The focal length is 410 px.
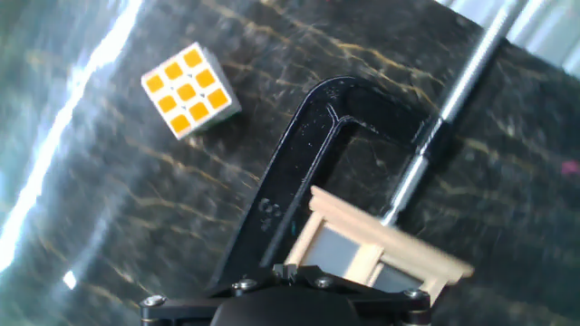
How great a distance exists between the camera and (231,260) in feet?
1.269

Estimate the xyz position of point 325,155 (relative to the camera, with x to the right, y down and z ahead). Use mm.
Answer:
(30, -4, 371)

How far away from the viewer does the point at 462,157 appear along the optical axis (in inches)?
15.00

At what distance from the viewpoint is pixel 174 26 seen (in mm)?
383

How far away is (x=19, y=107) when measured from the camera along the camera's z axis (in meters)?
0.395

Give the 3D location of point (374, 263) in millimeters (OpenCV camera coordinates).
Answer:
(76, 96, 378)

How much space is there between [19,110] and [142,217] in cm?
15.6

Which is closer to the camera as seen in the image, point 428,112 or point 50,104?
point 428,112

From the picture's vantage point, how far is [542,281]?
1.272 feet

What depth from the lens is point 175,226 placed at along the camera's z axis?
397 mm

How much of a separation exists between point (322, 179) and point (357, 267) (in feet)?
0.291

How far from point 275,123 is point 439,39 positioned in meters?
0.168

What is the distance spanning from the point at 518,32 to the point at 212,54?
0.280 meters

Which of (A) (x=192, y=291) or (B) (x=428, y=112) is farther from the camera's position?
(A) (x=192, y=291)

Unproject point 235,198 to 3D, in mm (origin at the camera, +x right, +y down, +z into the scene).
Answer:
(-55, 38, 393)

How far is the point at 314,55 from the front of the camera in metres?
0.380

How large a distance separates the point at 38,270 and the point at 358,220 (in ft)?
1.042

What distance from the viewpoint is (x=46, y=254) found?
0.405 m

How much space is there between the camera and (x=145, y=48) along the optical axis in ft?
1.266

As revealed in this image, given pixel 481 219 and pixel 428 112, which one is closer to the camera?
pixel 428 112

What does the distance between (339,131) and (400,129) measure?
0.055 metres
